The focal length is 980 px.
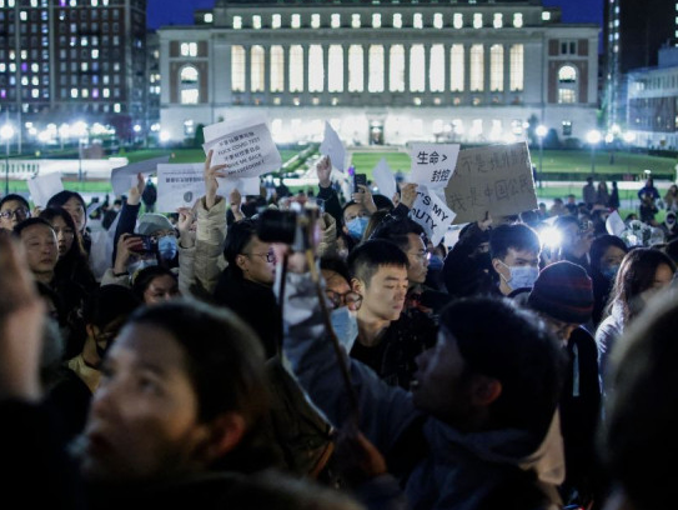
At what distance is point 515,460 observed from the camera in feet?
7.49

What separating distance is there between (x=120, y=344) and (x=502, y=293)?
4.60m

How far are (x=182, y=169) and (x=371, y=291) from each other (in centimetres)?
603

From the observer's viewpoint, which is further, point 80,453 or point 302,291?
point 302,291

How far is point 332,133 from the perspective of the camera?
41.9ft

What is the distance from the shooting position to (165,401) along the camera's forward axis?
1.84 m

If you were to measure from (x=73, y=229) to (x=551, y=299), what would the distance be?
363cm

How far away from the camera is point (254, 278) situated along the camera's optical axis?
16.5ft

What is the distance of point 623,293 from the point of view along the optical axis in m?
5.13

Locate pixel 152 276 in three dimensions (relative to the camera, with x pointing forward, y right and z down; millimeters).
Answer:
(4848, -920, 108)

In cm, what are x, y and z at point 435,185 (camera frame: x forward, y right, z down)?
(1029, 100, -72)

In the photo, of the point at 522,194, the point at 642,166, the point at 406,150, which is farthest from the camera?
the point at 406,150

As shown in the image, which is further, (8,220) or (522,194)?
(522,194)

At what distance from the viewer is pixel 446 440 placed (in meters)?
2.40

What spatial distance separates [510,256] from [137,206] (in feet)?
10.6

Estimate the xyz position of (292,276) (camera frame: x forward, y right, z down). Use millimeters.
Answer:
(2319, -109, 51)

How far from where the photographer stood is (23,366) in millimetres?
1428

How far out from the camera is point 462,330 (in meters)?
2.52

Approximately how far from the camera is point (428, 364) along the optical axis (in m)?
2.55

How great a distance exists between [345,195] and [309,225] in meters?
22.4

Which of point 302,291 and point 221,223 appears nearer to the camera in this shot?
point 302,291

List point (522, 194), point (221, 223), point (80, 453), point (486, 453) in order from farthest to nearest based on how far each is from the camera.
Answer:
1. point (522, 194)
2. point (221, 223)
3. point (486, 453)
4. point (80, 453)

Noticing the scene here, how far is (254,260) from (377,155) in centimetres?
5387
